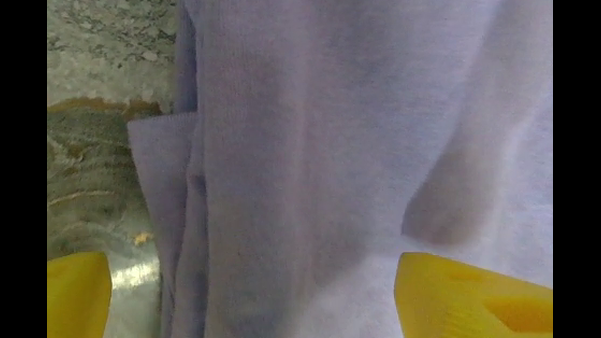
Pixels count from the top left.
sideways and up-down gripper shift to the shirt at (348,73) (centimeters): 2 to the right, then 4 up
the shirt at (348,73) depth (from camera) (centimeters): 9
